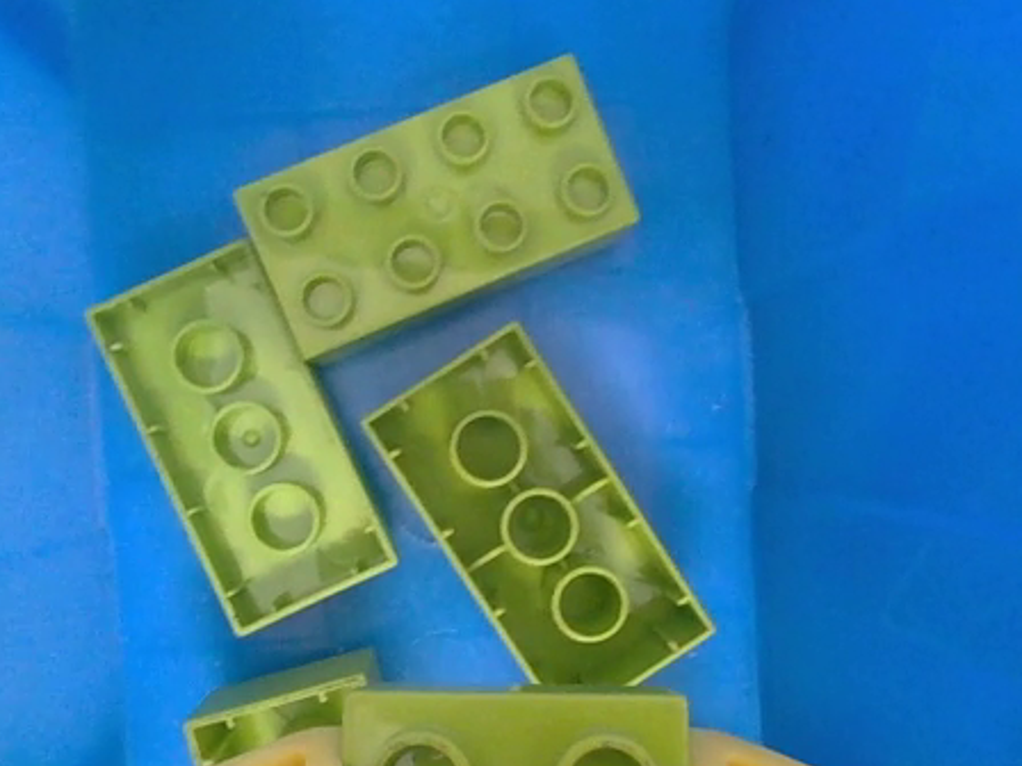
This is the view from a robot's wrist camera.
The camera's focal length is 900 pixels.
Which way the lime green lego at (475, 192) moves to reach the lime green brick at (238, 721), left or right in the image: left.
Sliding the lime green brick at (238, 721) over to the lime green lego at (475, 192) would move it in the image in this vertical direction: up.
